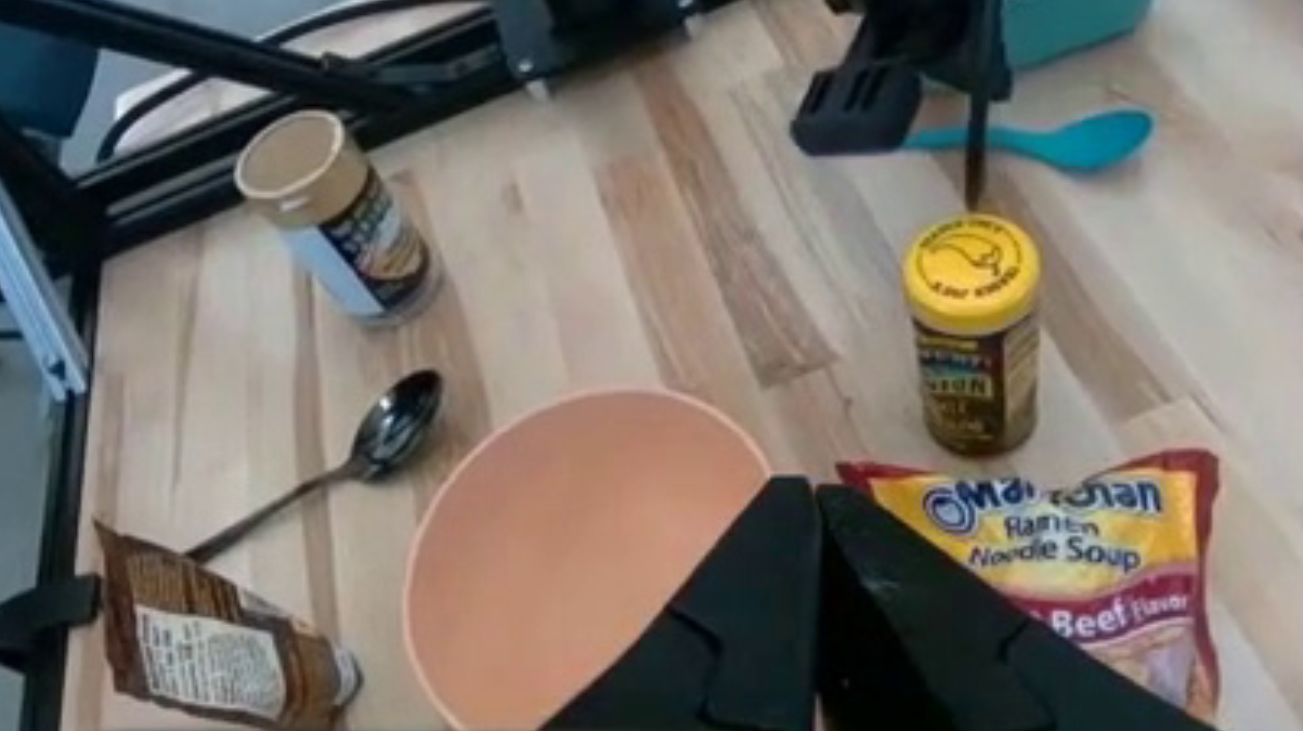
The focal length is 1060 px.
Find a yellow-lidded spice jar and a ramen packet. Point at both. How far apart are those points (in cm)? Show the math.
Yellow-lidded spice jar: at (973, 271), depth ≈ 38.1 cm
Ramen packet: at (1090, 550), depth ≈ 36.1 cm
Difference across the image ≈ 10.4 cm
Depth difference = 38.1 - 36.1 = 2.0 cm
Total distance = sqrt(difference across the image^2 + depth difference^2) = sqrt(10.4^2 + 2.0^2) = 10.6 cm
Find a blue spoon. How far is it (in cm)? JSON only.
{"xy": [1090, 144], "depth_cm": 53.5}
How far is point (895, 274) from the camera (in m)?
0.526
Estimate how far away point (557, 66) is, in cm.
65.7
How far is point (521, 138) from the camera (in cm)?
65.2
